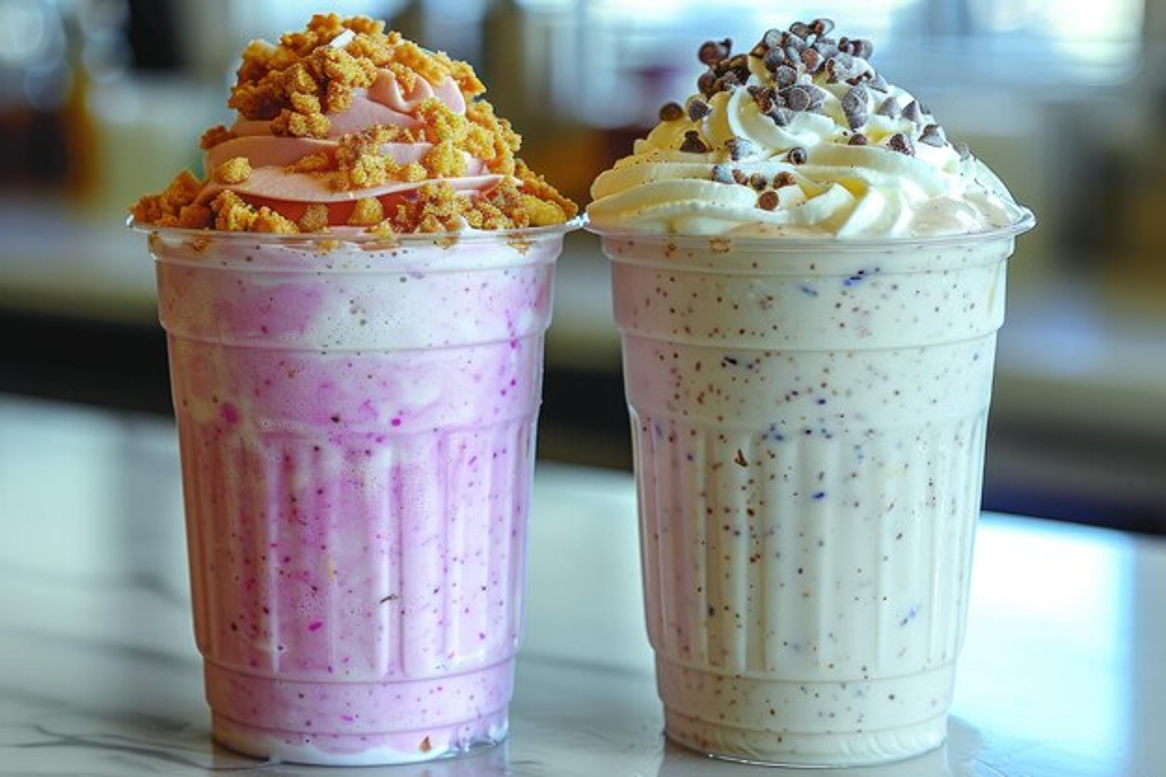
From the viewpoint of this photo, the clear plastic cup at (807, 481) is 0.613 meters away.
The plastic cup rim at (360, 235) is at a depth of 0.602 meters.
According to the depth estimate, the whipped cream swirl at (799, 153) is 0.615 meters from the camera.
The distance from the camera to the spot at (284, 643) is 0.628 meters.
